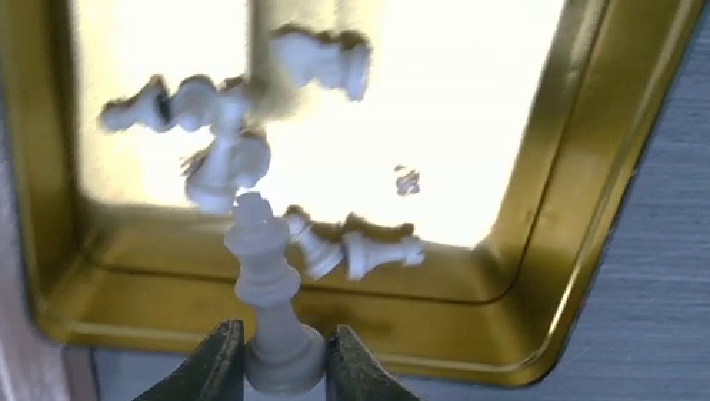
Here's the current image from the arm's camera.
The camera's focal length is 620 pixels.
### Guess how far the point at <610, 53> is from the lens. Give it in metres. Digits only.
0.197

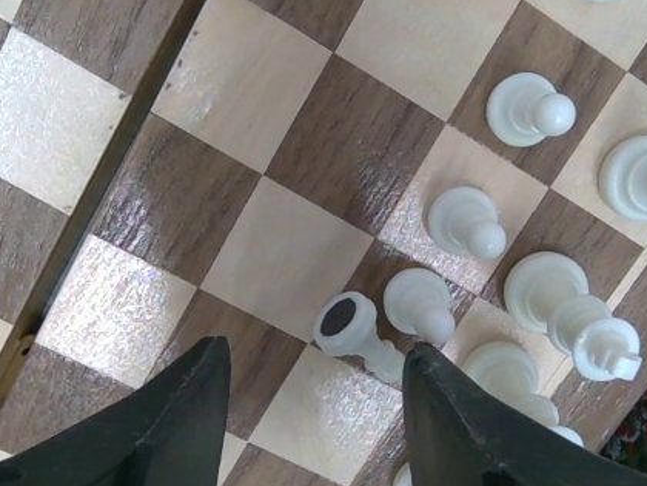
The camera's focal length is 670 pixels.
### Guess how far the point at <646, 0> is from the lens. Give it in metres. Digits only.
0.148

